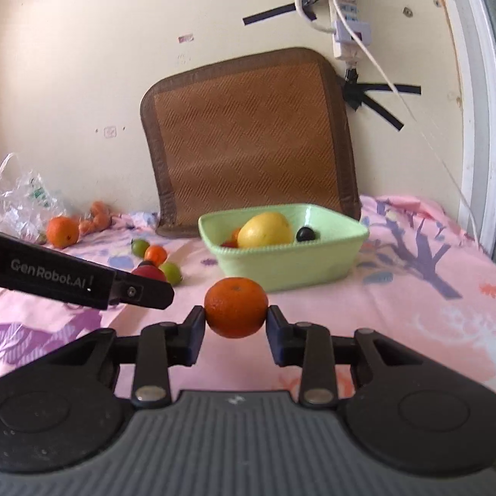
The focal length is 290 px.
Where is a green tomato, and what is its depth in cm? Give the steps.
Location: (174, 274)
Edge pixels: (165, 262), (178, 283)
Apparent size = sqrt((178 - 165)^2 + (283 - 262)^2) = 25 px
Physical size: about 2.7 cm
Depth = focal length * physical size / apparent size = 290 * 2.7 / 25 = 31.3 cm
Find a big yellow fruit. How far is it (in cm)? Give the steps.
Location: (269, 228)
Edge pixels: (238, 232), (290, 226)
Apparent size = sqrt((290 - 238)^2 + (232 - 226)^2) = 52 px
Physical size: about 5.7 cm
Depth = focal length * physical size / apparent size = 290 * 5.7 / 52 = 31.8 cm
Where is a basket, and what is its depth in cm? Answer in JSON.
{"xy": [279, 267], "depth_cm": 25.8}
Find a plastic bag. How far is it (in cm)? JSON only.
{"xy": [21, 210], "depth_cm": 51.8}
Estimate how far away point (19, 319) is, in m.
0.24
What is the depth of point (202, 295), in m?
0.29
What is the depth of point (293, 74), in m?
0.43
